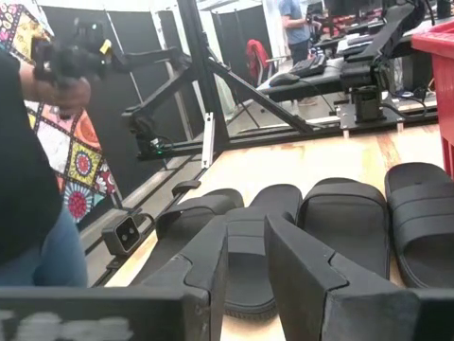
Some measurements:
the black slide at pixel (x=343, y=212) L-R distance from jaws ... right: 13.6 cm
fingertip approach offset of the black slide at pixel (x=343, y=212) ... 22.4 cm
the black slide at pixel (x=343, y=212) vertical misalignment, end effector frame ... down: 11.5 cm
